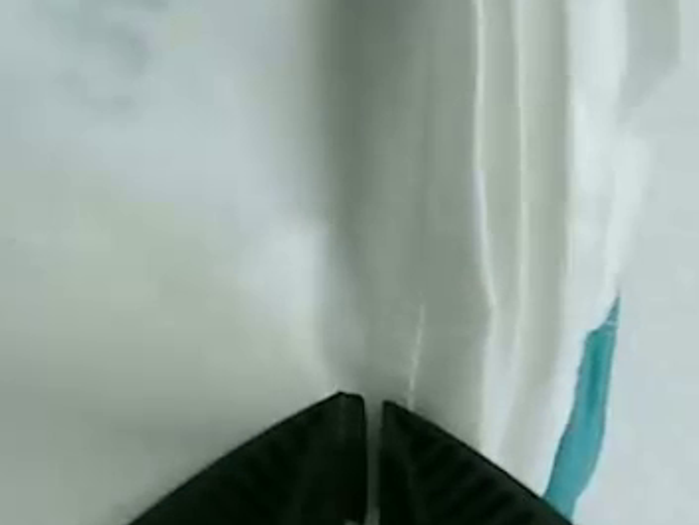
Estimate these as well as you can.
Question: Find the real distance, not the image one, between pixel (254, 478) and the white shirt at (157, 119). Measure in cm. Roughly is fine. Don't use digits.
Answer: Seven centimetres.

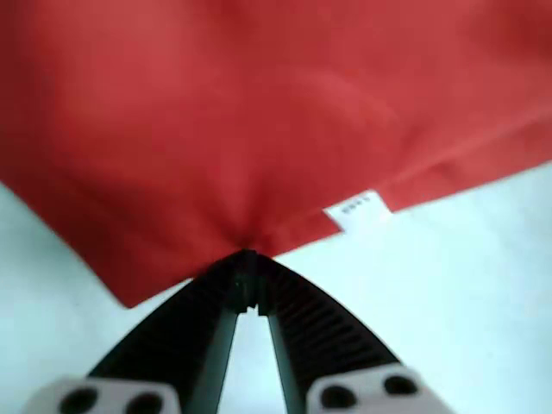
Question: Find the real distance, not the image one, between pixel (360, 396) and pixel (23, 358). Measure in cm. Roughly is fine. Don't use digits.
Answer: Fourteen centimetres.

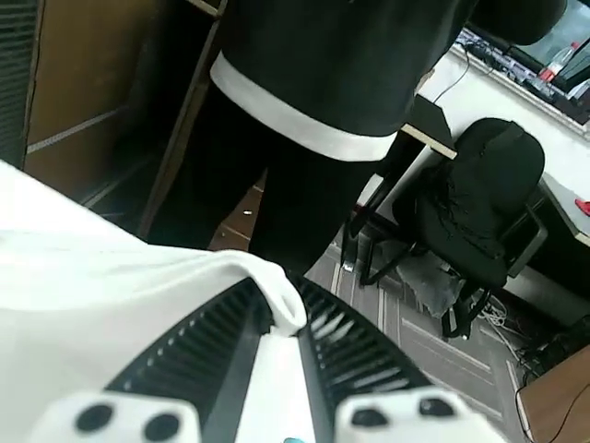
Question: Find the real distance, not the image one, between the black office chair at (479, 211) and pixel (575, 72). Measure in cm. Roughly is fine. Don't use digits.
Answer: One hundred three centimetres.

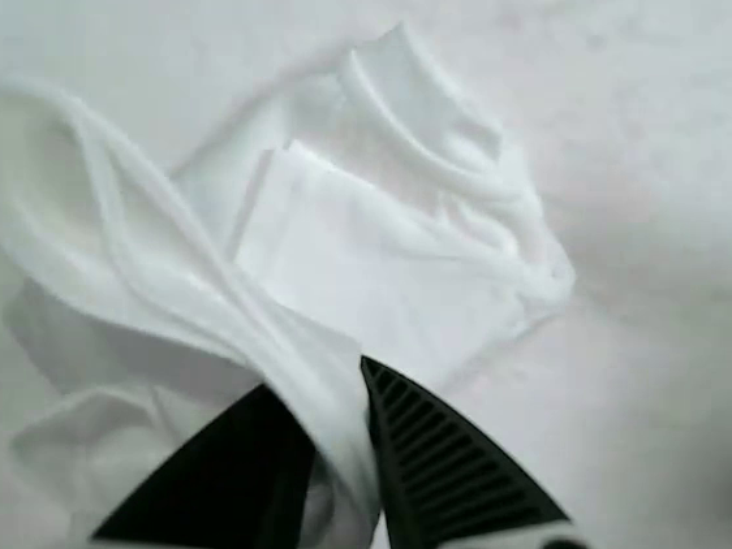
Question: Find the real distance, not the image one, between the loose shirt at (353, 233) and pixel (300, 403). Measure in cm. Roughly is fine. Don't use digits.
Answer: Ten centimetres.

